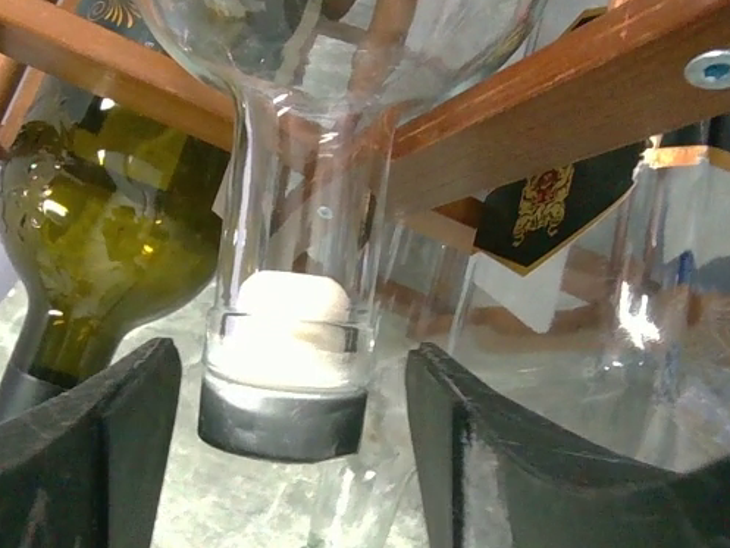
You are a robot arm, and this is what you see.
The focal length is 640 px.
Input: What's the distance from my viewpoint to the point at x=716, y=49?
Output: About 8.2 centimeters.
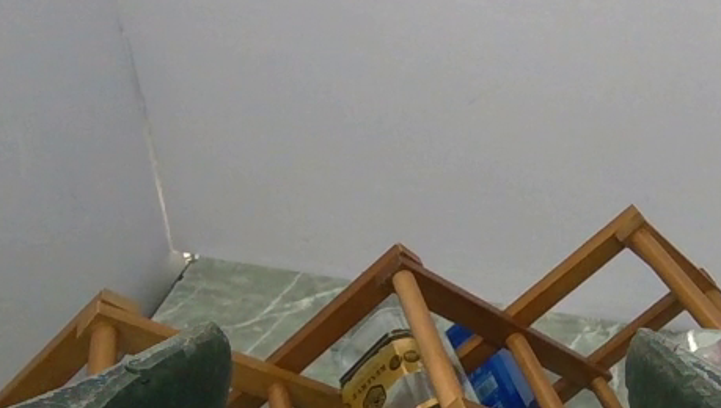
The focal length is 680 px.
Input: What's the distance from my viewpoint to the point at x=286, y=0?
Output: About 59.1 centimeters.
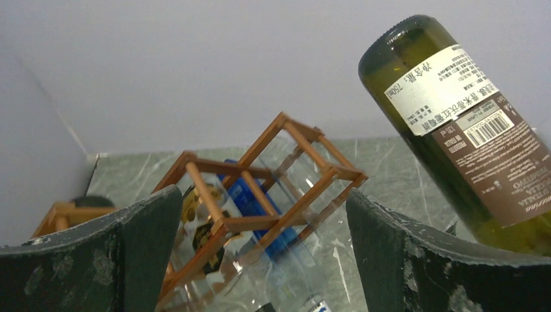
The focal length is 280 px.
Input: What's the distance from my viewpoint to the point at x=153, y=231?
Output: About 11.0 centimeters.
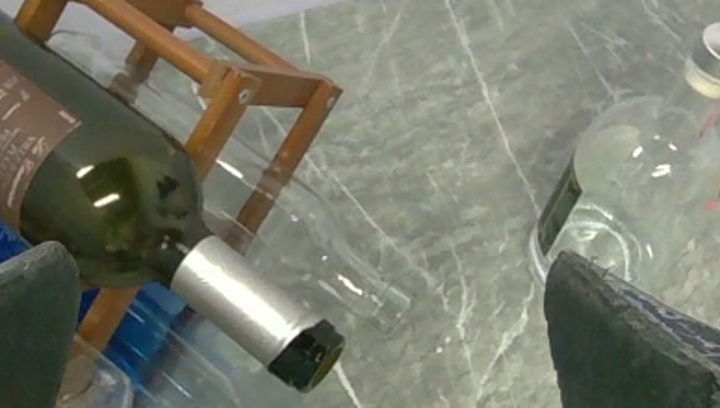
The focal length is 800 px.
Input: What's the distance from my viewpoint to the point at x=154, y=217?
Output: About 31.6 centimeters.
